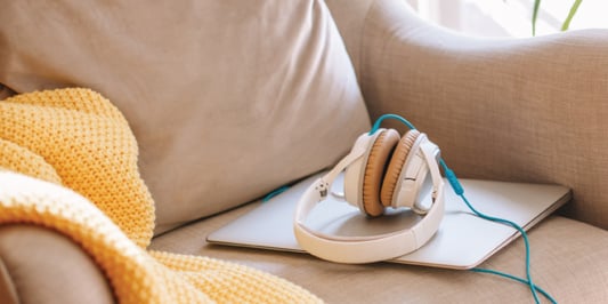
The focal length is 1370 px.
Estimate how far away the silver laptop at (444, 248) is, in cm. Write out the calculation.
Edge pixels: (207, 239), (569, 191)
Physical size parallel to the image plane ≈ 38.7 cm
Size in pixels = √((569 - 207)² + (239 - 191)²) = 365 px
Distance = focal length · physical size / size in pixels = 1370 · 38.7 / 365 = 145.3 cm
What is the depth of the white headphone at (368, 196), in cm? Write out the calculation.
Edge pixels: (295, 207), (444, 207)
Physical size parallel to the image plane ≈ 15.2 cm
Size in pixels = 444 - 295 = 149 px
Distance = focal length · physical size / size in pixels = 1370 · 15.2 / 149 = 139.8 cm
